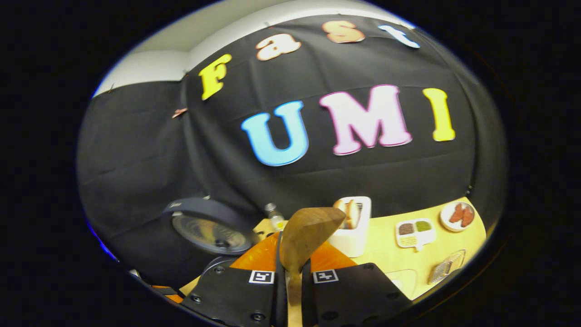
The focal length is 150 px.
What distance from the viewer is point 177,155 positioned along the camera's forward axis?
0.91 m

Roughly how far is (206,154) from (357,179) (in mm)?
938

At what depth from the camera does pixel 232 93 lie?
69.9cm

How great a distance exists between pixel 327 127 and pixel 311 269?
1.973 ft

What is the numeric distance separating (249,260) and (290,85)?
729 mm

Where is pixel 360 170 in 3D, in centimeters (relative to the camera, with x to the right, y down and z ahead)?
(30.5, 1.6, 58.9)

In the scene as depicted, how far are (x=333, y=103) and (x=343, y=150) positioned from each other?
228 mm

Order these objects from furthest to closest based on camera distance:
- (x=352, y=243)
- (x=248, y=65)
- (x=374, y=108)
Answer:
(x=248, y=65) > (x=374, y=108) > (x=352, y=243)

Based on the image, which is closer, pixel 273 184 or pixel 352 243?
pixel 352 243

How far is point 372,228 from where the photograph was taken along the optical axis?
1.597 ft

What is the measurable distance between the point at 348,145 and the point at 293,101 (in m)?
0.34

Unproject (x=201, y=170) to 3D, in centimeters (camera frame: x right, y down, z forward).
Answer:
(-66.6, 2.8, 93.4)

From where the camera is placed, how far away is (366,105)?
1.647 feet

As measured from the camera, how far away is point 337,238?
14.35 inches

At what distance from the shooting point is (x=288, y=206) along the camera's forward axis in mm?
769

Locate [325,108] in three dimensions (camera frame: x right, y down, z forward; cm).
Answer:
(14.7, -28.3, 57.1)

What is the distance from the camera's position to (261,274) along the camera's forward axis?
60mm

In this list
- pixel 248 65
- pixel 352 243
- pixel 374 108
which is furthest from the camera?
pixel 248 65

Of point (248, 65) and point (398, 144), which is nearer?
point (398, 144)

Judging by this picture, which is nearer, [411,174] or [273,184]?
[411,174]

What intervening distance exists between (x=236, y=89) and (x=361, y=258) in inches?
42.14

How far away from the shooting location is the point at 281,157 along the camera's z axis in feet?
2.32

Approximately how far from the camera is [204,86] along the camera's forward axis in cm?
71.7
